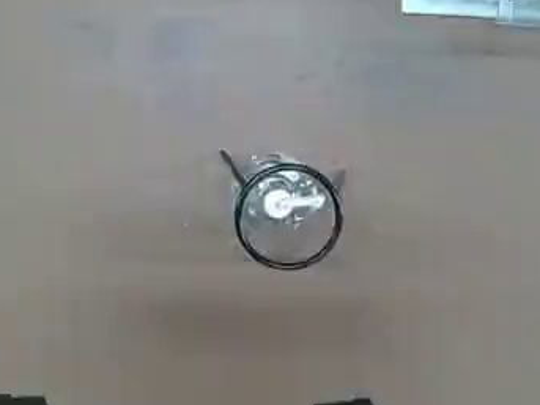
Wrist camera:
[request] I need to know which is nearer the camera, the point at 266,211 or the point at 224,290. Tell me briefly.
[reply] Should be the point at 266,211.
[request] How far apart, point to point, are the point at 454,292 and the point at 273,51? Tell me briefly.
[reply] Somewhere around 29.1 centimeters.
[request] What's the depth of the point at 454,292 in this frame? Tell me briefly.
[reply] Somewhere near 60.9 centimeters.
[request] Estimate the distance from the camera to the point at 173,10. Tell me briefly.
[reply] About 55.2 centimeters from the camera.
